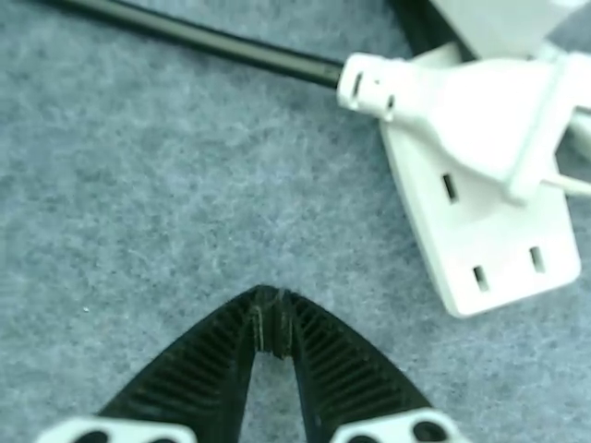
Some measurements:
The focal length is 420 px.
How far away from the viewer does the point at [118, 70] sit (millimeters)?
about 99 mm

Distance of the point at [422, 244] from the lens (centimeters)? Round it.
about 10 cm

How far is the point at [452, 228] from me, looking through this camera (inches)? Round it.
about 4 in

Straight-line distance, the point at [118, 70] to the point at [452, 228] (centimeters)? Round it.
about 9 cm

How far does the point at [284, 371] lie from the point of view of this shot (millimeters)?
about 130 mm

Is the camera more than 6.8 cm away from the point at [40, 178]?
yes

